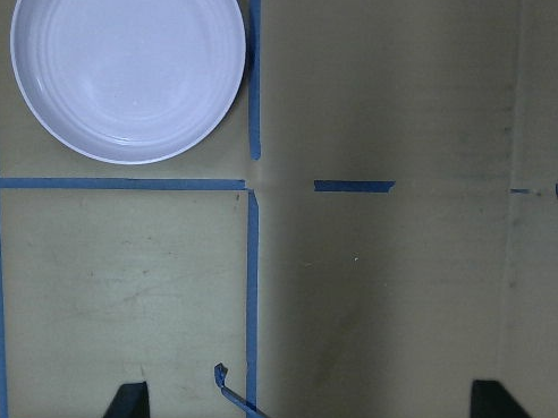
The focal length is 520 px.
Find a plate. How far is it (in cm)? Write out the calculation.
Location: (128, 35)
Edges: (10, 44), (244, 44)
Apparent span = 244 - 10 = 234 px
Real span ~ 19.9 cm
Depth = focal length * real span / apparent span = 520 * 19.9 / 234 = 44.2 cm
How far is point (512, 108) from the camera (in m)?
0.48
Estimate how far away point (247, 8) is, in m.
0.47
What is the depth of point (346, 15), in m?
0.47
